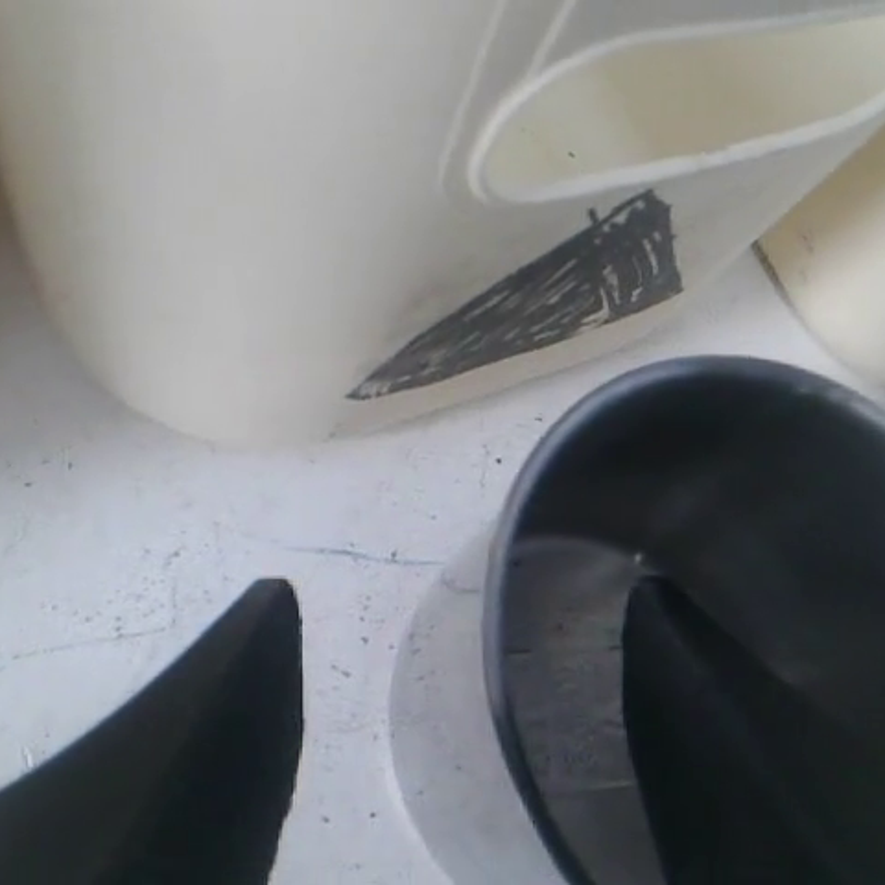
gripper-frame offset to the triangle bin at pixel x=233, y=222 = 2.8 cm to the left, 5.4 cm up, 0.9 cm forward
